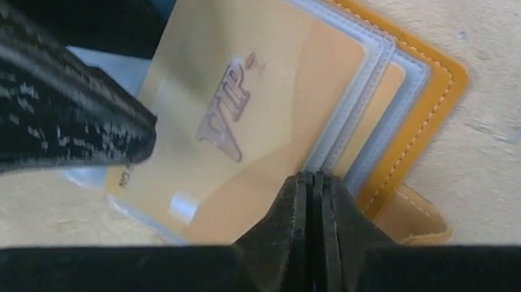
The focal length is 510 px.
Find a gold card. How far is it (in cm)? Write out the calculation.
Position in the image: (252, 71)
Endpoints: (149, 72), (306, 157)
Size in the image = sqrt((306 - 149)^2 + (157 - 72)^2) = 179 px
Actual size ≈ 5.4 cm
Depth = focal length * actual size / size in the image = 510 * 5.4 / 179 = 15.4 cm
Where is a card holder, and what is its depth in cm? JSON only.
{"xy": [408, 218], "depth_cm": 15.8}
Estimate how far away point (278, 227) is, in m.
0.10
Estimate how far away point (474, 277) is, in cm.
3.3
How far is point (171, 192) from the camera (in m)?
0.16
